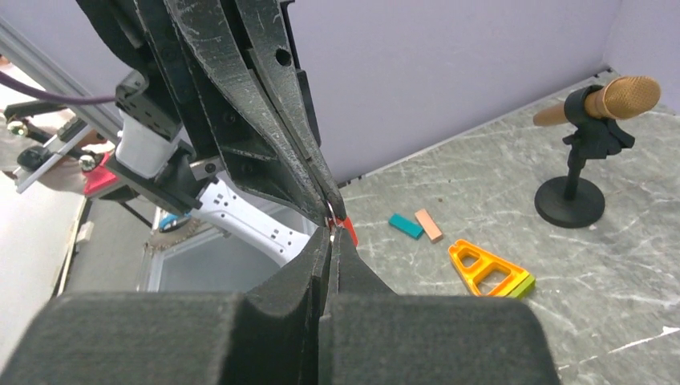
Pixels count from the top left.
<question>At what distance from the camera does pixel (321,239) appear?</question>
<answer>126 mm</answer>
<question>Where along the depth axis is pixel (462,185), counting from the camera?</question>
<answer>749 mm</answer>
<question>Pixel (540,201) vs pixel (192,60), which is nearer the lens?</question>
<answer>pixel (192,60)</answer>
